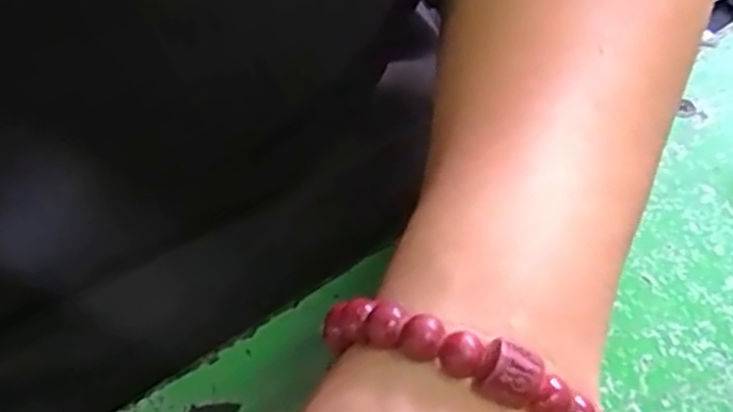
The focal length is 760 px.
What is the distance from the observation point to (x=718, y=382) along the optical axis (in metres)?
0.211

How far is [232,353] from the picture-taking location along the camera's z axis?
229 mm

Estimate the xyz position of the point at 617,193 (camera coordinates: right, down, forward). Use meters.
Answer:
(0.059, -0.003, 0.174)

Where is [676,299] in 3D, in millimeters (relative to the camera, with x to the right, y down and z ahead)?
(98, 29, 228)

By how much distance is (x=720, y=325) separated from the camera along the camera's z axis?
0.222 metres

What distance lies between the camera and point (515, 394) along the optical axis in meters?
0.126

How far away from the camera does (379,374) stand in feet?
0.438

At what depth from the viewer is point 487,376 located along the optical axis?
0.418 ft

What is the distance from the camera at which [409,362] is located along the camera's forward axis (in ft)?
0.439

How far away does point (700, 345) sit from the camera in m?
0.219

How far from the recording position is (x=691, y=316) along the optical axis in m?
0.224
